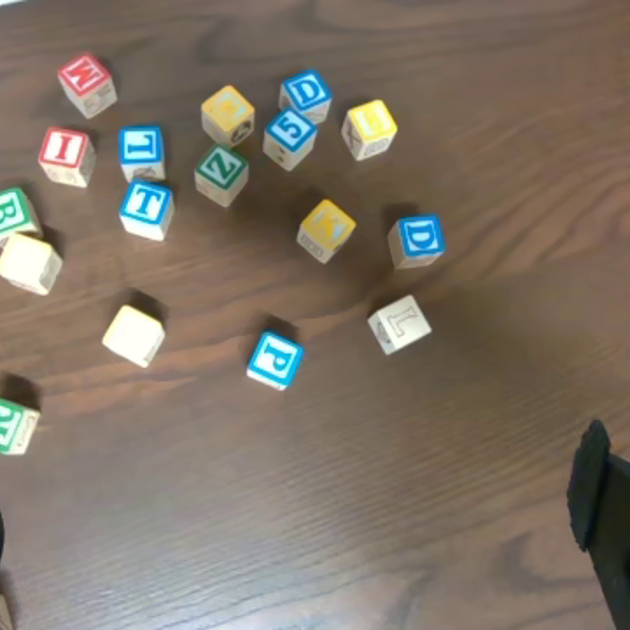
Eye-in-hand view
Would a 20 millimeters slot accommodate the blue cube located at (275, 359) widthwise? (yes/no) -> no
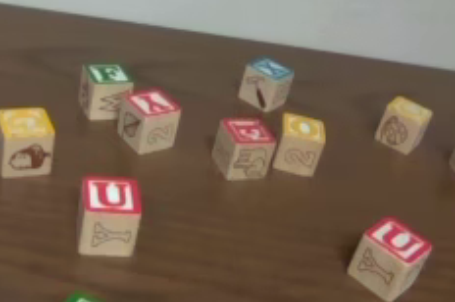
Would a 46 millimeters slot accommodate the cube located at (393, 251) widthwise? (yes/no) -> yes
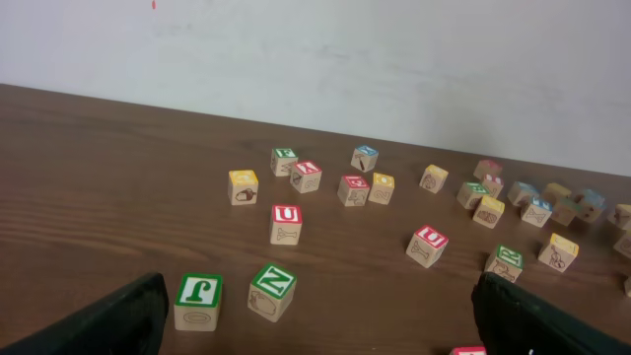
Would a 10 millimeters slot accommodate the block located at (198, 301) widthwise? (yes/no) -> no
